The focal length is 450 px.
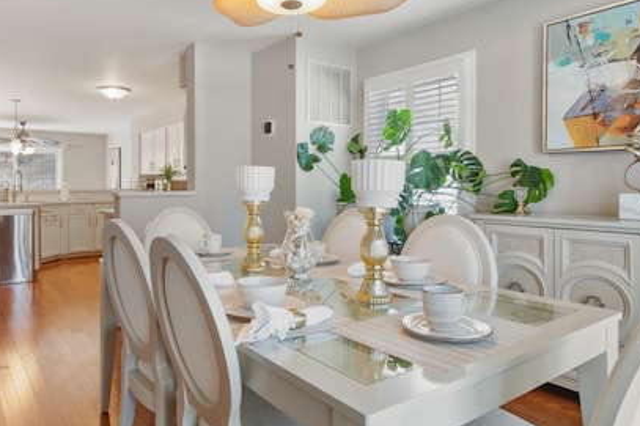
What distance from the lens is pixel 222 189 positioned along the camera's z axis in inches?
161

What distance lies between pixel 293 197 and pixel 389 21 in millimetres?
1586

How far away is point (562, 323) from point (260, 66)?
3.49m

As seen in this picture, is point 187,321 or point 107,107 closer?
point 187,321

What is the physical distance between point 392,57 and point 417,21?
426 mm

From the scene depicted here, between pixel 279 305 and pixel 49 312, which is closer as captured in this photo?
pixel 279 305

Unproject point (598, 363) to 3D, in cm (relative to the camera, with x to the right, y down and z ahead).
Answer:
(82, 45, 147)

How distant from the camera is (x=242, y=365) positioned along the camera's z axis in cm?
113

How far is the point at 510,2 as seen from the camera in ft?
10.0

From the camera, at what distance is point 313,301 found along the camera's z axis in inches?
60.4

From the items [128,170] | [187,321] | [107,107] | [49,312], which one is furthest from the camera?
[128,170]

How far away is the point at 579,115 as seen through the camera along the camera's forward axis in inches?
109

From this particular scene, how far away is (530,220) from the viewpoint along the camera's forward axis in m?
2.60

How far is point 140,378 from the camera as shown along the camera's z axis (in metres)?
1.66

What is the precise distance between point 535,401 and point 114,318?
224 cm

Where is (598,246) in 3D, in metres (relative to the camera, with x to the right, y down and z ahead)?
(1.35, 0.15, 2.38)

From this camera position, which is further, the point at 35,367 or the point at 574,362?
the point at 35,367

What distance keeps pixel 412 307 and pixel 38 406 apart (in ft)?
6.53

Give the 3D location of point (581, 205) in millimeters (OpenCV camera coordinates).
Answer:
(1529, -58, 2853)

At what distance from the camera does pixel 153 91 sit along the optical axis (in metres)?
5.83

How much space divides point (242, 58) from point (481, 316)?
3535 millimetres

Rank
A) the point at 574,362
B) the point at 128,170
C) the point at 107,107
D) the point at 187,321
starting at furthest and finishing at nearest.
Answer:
1. the point at 128,170
2. the point at 107,107
3. the point at 574,362
4. the point at 187,321

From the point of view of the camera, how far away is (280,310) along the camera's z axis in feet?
3.87
